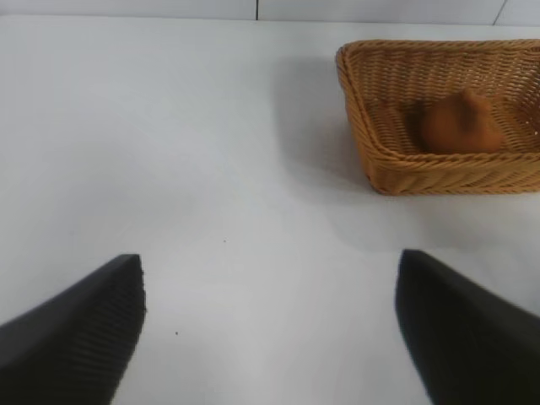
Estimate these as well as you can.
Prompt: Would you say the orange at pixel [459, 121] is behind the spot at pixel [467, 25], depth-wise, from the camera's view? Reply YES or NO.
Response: NO

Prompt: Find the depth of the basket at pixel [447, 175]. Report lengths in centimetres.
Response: About 37.1 cm

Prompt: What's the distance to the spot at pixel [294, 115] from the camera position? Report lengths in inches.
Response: About 19.1 in

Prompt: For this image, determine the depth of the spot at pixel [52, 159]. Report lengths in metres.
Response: About 0.410 m

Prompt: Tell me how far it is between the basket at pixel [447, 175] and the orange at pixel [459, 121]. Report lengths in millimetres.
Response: About 76 mm

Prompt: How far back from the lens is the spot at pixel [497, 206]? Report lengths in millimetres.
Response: About 406 mm

